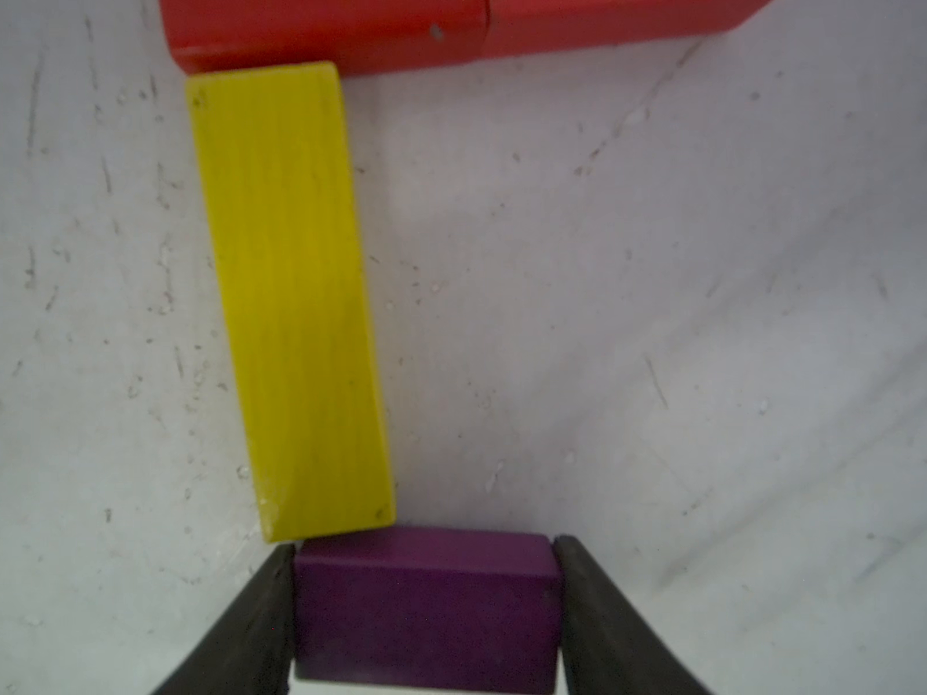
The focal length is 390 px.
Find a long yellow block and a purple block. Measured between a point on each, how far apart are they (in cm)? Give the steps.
Long yellow block: at (269, 117), depth ≈ 7.6 cm
Purple block: at (419, 606), depth ≈ 8.4 cm
Gap across the image ≈ 9.8 cm
Depth gap = 8.4 - 7.6 = 0.8 cm
Total distance = √(gap across the image² + depth gap²) = √(9.8² + 0.8²) = 9.8 cm
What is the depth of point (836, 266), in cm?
10.0
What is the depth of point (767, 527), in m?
0.11
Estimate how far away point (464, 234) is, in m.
0.09
